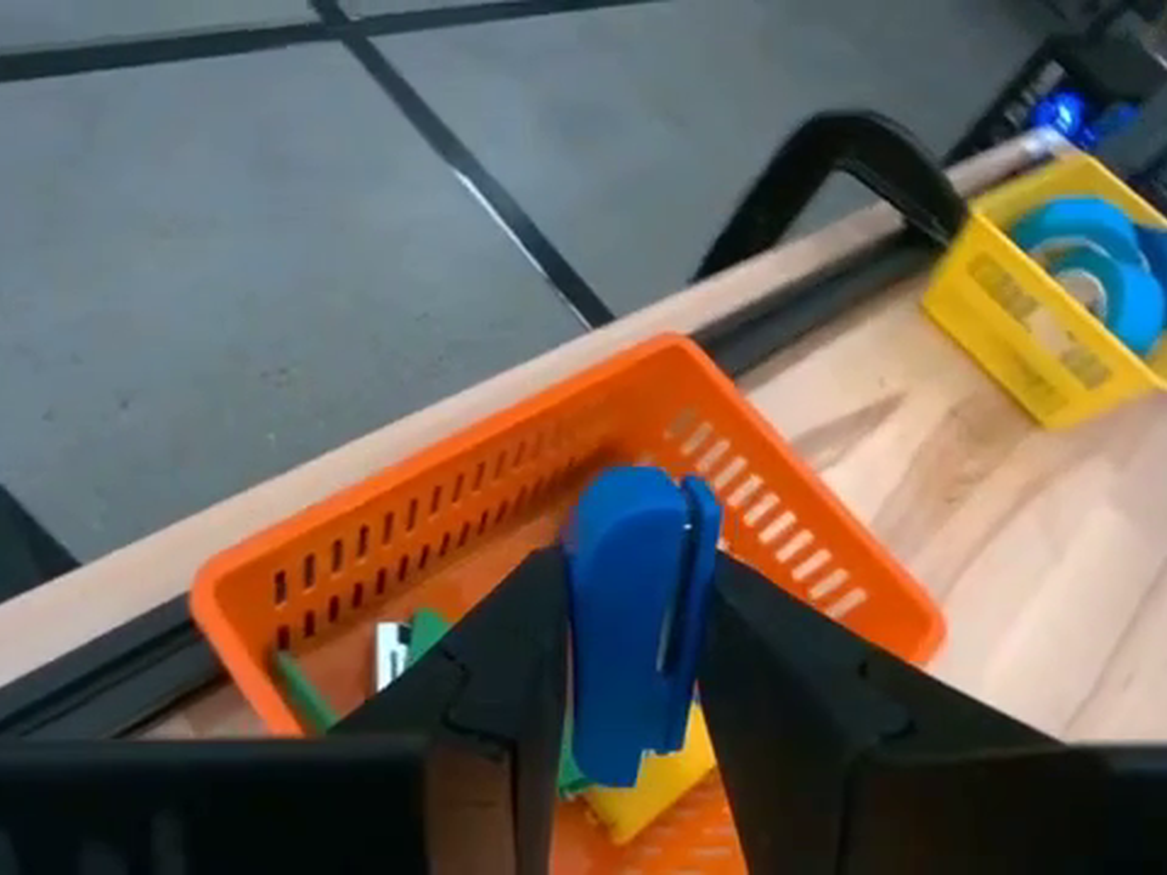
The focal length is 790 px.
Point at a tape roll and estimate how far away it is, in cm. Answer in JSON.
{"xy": [1119, 290], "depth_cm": 34.9}
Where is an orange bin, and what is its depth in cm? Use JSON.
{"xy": [421, 535], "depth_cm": 20.2}
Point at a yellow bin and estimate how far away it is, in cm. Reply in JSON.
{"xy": [1000, 305], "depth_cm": 35.8}
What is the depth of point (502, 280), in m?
1.530
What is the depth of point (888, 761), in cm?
5.7
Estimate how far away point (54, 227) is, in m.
1.259
